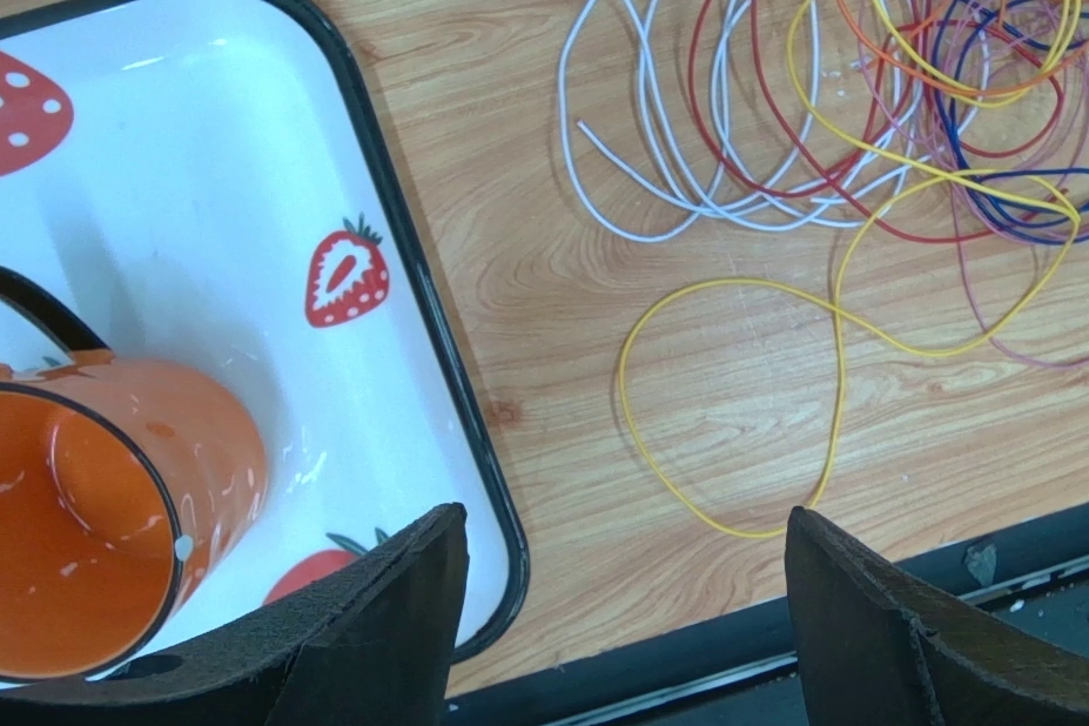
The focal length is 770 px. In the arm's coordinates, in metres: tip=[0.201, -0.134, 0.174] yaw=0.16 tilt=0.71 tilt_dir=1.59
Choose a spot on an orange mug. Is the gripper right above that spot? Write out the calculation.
Orange mug: pixel (68, 479)
Going straight down, the gripper lands at: (578, 403)
Offset right in the picture ≈ -0.191 m
Offset up in the picture ≈ -0.025 m
Picture right, in the arm's axes = (cos(yaw), sin(yaw)) = (cos(0.16), sin(0.16)) = (0.987, 0.159)
Picture up, in the arm's axes = (-sin(yaw), cos(yaw)) = (-0.159, 0.987)
Move = offset right * picture right + offset up * picture up = -0.191 * (0.987, 0.159) + (-0.025) * (-0.159, 0.987) = (-0.185, -0.055) m
New position = tip + move = (0.201, -0.134) + (-0.185, -0.055) = (0.016, -0.189) m
Length of the move = sqrt((-0.185)^2 + (-0.055)^2) = 0.193 m
Lined up (within 0.02 m)? 0.193 >= 0.02, so no
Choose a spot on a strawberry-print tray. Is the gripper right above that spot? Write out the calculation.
Strawberry-print tray: pixel (126, 148)
Going straight down, the gripper lands at: (578, 403)
Offset right in the picture ≈ -0.162 m
Offset up in the picture ≈ 0.095 m
Picture right, in the arm's axes = (cos(yaw), sin(yaw)) = (cos(0.16), sin(0.16)) = (0.987, 0.159)
Picture up, in the arm's axes = (-sin(yaw), cos(yaw)) = (-0.159, 0.987)
Move = offset right * picture right + offset up * picture up = -0.162 * (0.987, 0.159) + 0.095 * (-0.159, 0.987) = (-0.175, 0.068) m
New position = tip + move = (0.201, -0.134) + (-0.175, 0.068) = (0.026, -0.066) m
Length of the move = sqrt((-0.175)^2 + 0.068^2) = 0.188 m
Lined up (within 0.02 m)? 0.188 >= 0.02, so no
